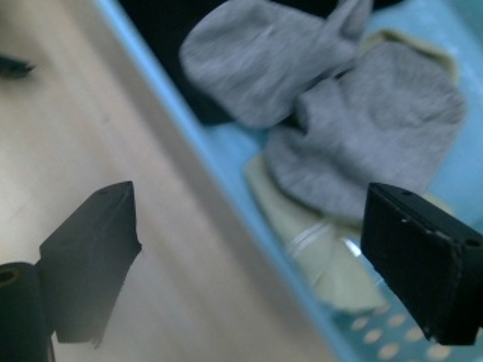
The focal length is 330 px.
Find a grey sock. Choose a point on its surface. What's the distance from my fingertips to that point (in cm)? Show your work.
Where the fingertips would meet: at (245, 199), depth ≈ 11.2 cm
Grey sock: at (261, 49), depth ≈ 20.6 cm
Forward = object depth - fingertip depth = 20.6 - 11.2 = 9.4 cm
Right of the fingertips ≈ 1.8 cm
Down from the fingertips ≈ -8.9 cm
Total distance = sqrt(forward^2 + right^2 + down^2) = sqrt(9.4^2 + 1.8^2 + (-8.9)^2) = 13.1 cm
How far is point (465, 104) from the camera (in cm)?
20.1
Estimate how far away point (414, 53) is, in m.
0.207
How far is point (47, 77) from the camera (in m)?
0.224
